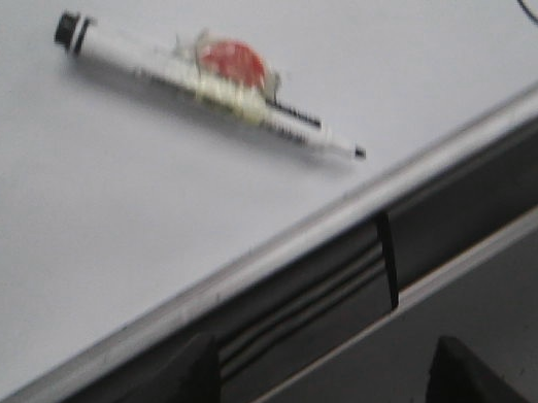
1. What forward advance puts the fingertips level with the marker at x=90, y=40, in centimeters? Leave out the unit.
11.4
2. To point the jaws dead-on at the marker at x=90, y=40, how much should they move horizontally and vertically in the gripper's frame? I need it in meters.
left: 0.089, then up: 0.070
